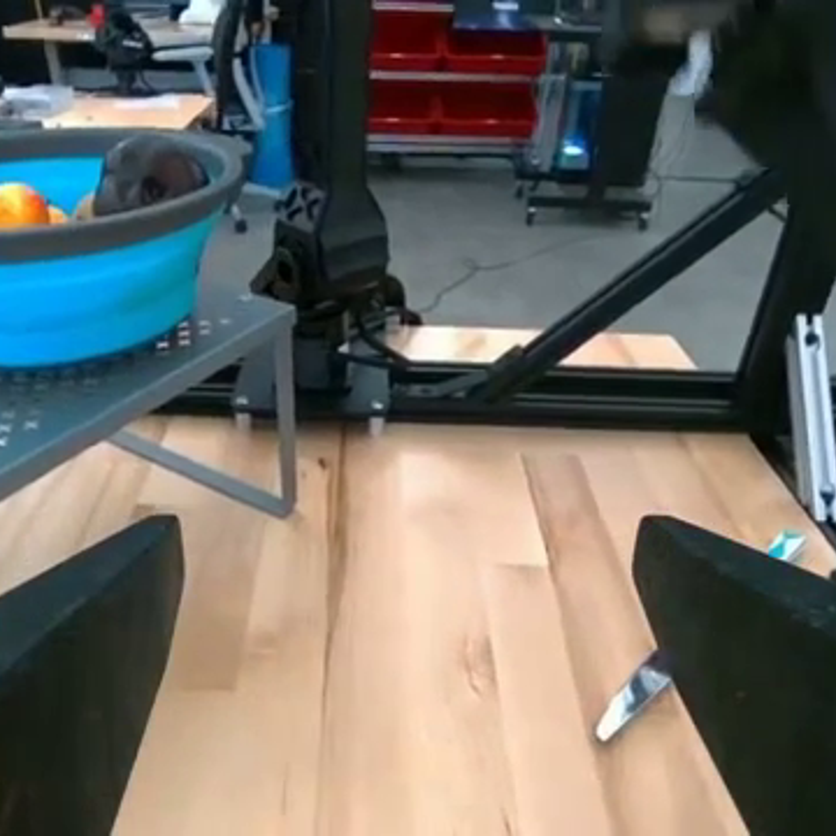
Is the Euclidean distance from the gripper fingertips to the purple ball at [149, 168] greater than 10 centimetres? Reply YES or NO.
Answer:
YES
As seen in the frame, should the slim knife at [632, 700] be carried up or down to reach the purple ball at [149, 168]?
Answer:
up
Is the purple ball at [149, 168] found to the left or right of the slim knife at [632, 700] in this wrist-cam image?
Answer:
left
Would the fingertips move past the slim knife at [632, 700] with the gripper advancing 40 centimetres? Reply YES or NO.
Answer:
YES
